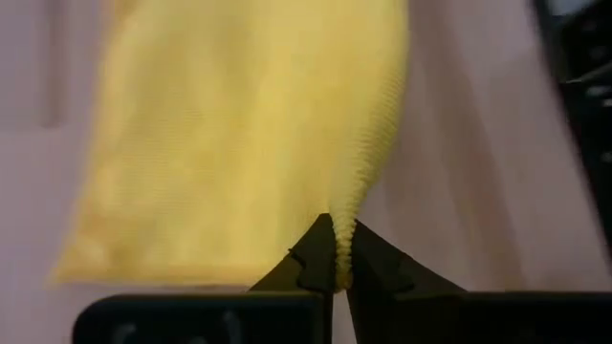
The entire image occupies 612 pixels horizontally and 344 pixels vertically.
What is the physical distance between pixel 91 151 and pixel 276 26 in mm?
126

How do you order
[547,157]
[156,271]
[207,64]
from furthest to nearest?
[547,157] → [207,64] → [156,271]

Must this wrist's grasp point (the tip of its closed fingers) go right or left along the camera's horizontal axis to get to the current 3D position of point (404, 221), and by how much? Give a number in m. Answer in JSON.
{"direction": "right", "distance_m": 0.047}

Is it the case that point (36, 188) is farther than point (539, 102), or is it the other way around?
point (539, 102)

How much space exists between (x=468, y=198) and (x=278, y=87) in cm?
13.5

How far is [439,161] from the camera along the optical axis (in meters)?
0.194

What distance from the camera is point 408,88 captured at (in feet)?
0.659

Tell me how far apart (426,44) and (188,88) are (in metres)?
0.157

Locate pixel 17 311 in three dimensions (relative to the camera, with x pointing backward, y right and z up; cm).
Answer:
(-14.8, -14.1, -6.6)

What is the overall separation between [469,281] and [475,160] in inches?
2.98

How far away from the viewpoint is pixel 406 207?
0.186 metres

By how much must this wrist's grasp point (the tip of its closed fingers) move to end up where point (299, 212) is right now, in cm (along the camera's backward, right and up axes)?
(-5.4, -1.5, -0.1)

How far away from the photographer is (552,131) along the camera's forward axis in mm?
211

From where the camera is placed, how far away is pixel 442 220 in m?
0.188

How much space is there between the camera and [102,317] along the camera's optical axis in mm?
35

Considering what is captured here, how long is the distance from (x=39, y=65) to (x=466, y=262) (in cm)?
27.0

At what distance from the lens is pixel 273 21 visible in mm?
187

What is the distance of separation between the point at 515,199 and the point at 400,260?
0.169 metres

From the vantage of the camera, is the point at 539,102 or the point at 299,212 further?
the point at 539,102

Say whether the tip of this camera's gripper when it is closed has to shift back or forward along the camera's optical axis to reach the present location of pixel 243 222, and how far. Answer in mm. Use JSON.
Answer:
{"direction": "forward", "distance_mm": 55}

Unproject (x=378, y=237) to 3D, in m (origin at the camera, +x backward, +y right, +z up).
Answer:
(-0.085, 0.019, -0.017)

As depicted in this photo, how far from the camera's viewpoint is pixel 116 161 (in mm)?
162

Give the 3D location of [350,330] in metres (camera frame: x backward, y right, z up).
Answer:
(-0.168, 0.023, -0.085)

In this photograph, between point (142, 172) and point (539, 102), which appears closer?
point (142, 172)

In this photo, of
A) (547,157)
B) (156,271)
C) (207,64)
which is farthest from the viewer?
(547,157)

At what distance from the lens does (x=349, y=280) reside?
0.087 meters

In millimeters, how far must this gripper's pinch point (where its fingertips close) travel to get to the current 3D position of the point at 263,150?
79
